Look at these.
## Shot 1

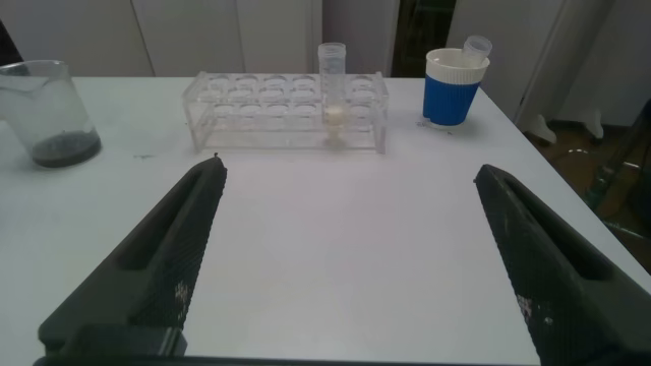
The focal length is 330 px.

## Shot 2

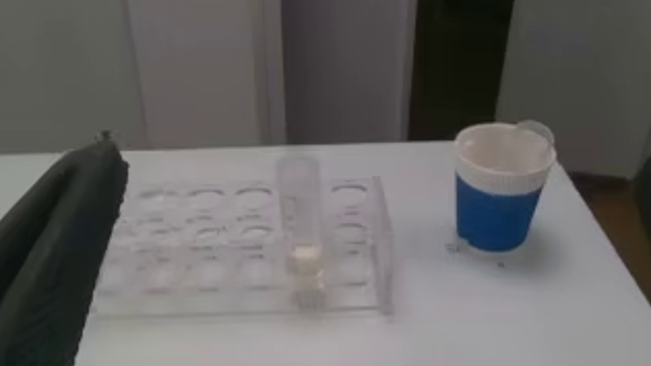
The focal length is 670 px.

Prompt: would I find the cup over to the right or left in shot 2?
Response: right

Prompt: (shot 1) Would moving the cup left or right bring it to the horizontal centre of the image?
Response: left

